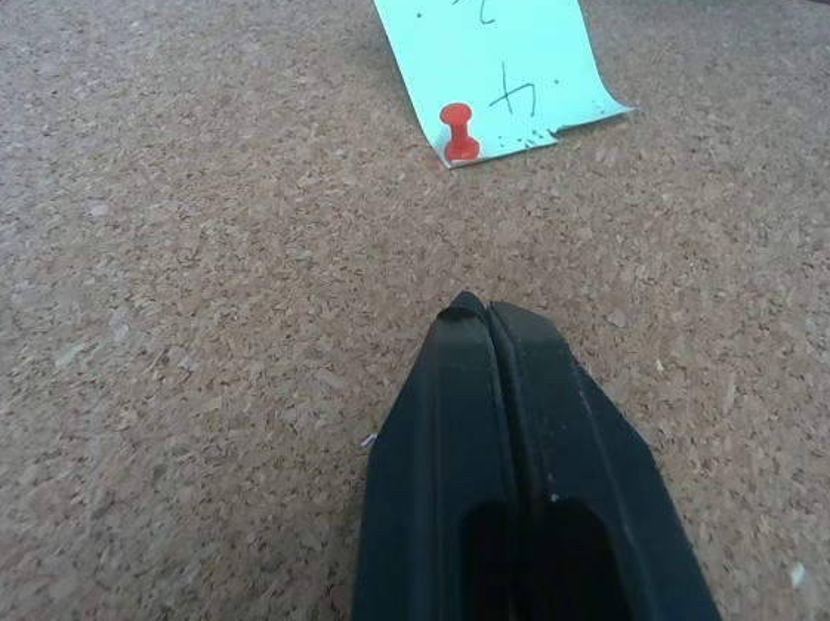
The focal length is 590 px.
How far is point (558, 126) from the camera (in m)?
0.143
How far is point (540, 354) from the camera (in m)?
0.079
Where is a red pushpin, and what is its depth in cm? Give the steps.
Position in the image: (462, 133)
Endpoints: (456, 102), (462, 159)
Span in the image = √((462 - 456)² + (159 - 102)²) = 57 px
Actual span ≈ 1.3 cm
Depth = focal length × actual span / span in the image = 590 × 1.3 / 57 = 13.5 cm
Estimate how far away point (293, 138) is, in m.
0.139
